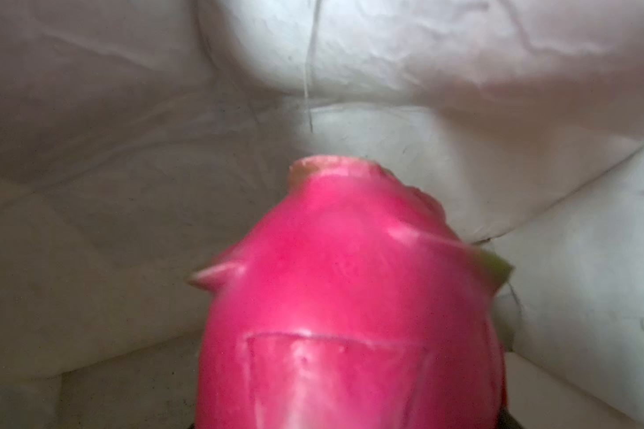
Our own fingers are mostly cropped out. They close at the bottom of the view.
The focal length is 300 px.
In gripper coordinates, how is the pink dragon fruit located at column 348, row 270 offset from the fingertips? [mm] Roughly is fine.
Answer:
right by 1, up by 56 and back by 10
